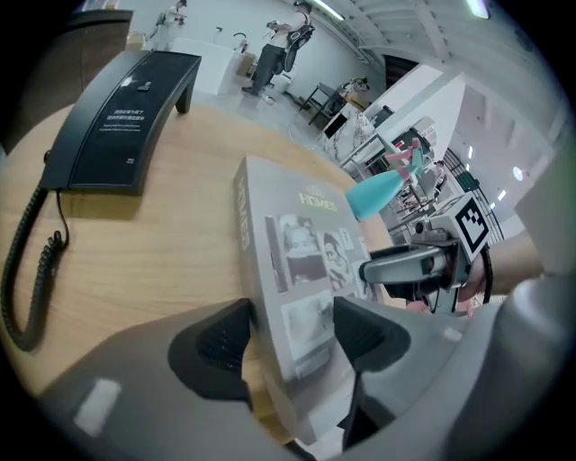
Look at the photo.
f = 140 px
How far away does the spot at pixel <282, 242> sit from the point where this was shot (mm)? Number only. 105
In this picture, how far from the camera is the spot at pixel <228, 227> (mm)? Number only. 123
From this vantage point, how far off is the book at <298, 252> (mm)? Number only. 109
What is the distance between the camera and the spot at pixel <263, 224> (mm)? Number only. 103
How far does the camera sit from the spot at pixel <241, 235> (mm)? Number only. 113
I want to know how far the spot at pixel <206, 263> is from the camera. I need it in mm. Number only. 99
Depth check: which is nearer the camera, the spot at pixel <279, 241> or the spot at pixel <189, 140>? spot at pixel <279, 241>
